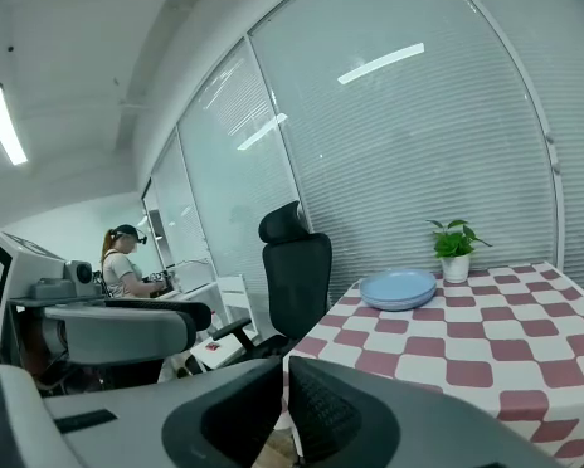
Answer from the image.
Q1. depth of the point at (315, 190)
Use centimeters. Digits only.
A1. 96.3

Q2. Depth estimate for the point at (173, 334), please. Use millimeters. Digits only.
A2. 84

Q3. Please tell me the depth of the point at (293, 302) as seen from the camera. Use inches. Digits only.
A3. 35.9

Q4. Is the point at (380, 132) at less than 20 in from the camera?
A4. No.

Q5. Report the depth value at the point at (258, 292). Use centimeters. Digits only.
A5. 136.6

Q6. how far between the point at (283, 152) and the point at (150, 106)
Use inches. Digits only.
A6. 91.4

